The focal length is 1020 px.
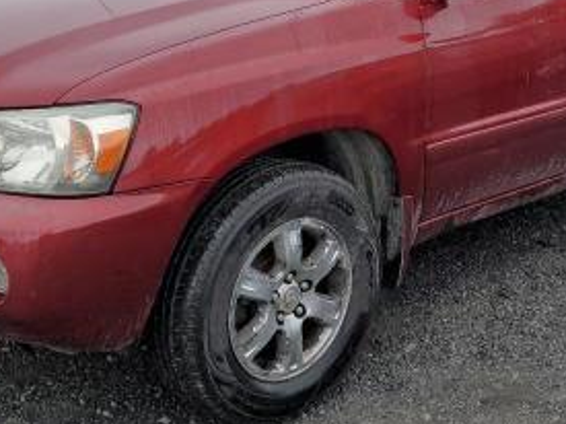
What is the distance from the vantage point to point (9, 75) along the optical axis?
2701 mm

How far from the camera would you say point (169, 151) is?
2.68m

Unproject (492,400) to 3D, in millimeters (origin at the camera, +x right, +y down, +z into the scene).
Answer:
(664, 591, 3264)

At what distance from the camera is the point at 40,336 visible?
8.86 feet

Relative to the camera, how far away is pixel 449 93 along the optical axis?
11.0ft

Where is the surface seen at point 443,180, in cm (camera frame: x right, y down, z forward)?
(55, -11, 346)

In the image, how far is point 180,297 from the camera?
279 cm

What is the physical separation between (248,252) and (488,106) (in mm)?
1124

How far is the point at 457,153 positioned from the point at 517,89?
1.17 ft

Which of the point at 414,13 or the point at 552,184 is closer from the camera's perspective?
the point at 414,13

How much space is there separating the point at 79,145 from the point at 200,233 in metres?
0.42

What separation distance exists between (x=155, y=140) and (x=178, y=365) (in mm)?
636

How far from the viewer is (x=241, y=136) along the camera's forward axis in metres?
2.81

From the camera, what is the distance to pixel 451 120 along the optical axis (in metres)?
3.39

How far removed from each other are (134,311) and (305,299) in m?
0.57

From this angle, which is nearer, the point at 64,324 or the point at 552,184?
the point at 64,324

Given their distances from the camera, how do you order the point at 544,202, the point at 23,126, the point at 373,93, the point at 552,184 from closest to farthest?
the point at 23,126 < the point at 373,93 < the point at 552,184 < the point at 544,202

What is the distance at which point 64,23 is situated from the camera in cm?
297

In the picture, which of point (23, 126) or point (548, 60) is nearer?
point (23, 126)

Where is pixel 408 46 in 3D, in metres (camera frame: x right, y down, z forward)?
(0.40, -0.53, 3.21)

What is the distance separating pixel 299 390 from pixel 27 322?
2.86 ft

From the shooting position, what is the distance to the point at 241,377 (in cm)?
295

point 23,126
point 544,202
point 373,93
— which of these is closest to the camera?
point 23,126
